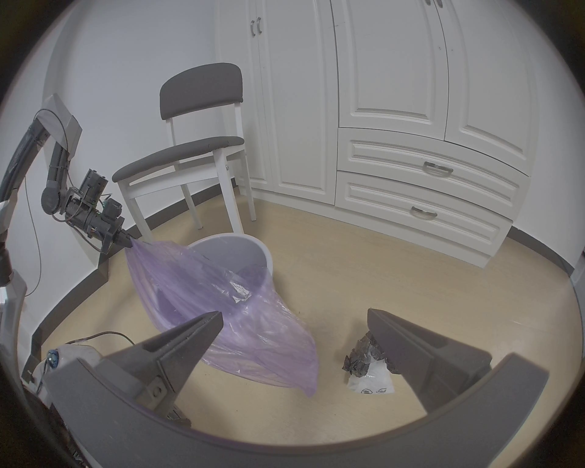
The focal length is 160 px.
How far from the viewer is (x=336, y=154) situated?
622 millimetres

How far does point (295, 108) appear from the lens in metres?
0.602

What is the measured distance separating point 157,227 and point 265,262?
1.108 meters

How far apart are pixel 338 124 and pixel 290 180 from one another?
0.397m

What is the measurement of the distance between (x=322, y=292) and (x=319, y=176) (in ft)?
1.743

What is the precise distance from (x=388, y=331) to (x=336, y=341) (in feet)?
1.191

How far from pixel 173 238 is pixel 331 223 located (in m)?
0.900

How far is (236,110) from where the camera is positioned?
54.5 cm

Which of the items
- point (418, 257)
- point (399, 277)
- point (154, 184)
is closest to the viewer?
point (154, 184)

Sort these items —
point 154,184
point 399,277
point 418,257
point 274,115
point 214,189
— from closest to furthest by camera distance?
point 154,184
point 399,277
point 418,257
point 274,115
point 214,189

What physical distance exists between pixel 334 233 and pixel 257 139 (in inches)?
26.70

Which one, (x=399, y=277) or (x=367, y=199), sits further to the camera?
(x=367, y=199)

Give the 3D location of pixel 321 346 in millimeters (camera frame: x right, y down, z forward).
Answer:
(71, 281, 339)

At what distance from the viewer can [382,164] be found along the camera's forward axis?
53.1 cm

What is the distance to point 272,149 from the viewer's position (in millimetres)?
798

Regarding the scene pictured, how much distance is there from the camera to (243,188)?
114.2 cm

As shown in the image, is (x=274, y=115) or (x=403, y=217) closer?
(x=403, y=217)

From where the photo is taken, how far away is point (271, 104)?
64.6cm

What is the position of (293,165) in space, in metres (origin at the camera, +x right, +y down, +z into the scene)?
(0.002, -0.357, 0.786)

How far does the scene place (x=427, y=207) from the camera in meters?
0.501

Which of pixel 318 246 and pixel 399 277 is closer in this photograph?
pixel 399 277

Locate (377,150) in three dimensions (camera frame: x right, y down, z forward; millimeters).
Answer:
(322, -319, 512)

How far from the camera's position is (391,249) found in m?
0.602
